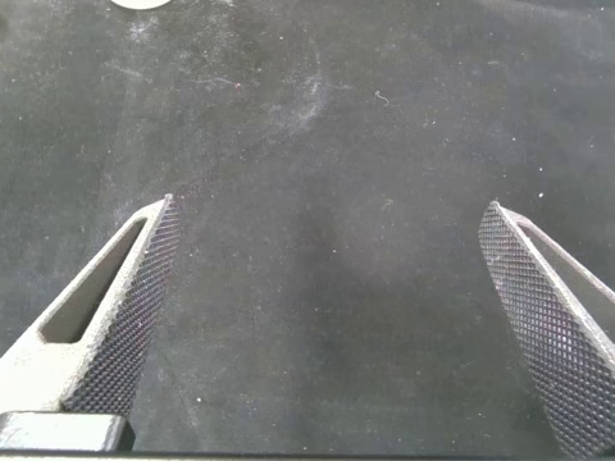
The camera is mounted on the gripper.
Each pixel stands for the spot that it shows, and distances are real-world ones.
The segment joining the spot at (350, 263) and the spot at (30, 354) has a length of 14.5 centimeters.
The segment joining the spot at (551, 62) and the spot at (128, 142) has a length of 25.5 centimeters.
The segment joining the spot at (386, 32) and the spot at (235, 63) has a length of 9.7 centimeters.
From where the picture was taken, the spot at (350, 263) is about 20.2 centimeters away.
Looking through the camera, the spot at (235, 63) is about 24.9 centimeters away.
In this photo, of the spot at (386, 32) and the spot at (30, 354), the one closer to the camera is the spot at (30, 354).
